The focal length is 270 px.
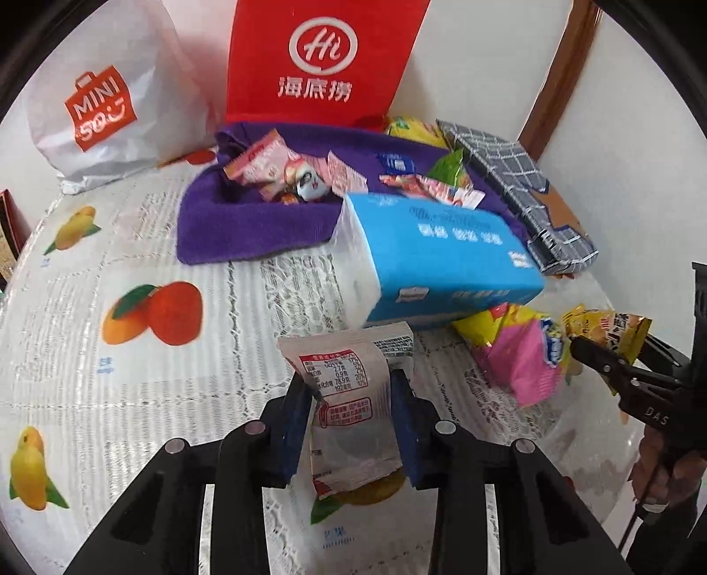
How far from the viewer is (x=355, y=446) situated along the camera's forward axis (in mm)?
100

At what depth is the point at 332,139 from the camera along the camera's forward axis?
321mm

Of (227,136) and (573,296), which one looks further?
(573,296)

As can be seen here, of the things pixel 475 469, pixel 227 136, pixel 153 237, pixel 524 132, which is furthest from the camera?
pixel 524 132

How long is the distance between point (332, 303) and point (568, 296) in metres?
0.33

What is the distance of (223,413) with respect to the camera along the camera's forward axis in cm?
13.2

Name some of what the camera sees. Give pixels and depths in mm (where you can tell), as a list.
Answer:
- red paper bag [323, 58]
- purple cloth basket [248, 221]: 175 mm
- fruit-print tablecloth [133, 354]: 132 mm
- white Miniso bag [102, 102]
- white snack packet [349, 398]: 101 mm
- blue tissue pack [442, 261]: 154 mm

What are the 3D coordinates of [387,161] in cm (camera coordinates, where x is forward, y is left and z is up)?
(31.6, -5.1, 19.0)

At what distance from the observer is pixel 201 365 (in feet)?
0.47

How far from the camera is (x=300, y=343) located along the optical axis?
11.4 cm

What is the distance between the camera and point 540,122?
0.44 meters

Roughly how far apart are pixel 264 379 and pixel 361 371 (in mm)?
71

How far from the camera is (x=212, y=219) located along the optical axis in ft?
0.56

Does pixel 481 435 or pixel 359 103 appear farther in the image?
pixel 359 103

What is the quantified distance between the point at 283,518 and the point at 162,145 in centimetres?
38.3

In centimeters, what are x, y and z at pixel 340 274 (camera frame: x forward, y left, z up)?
(19.6, 0.6, 2.3)

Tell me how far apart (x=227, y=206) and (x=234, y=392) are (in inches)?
4.93

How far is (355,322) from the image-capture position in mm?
172
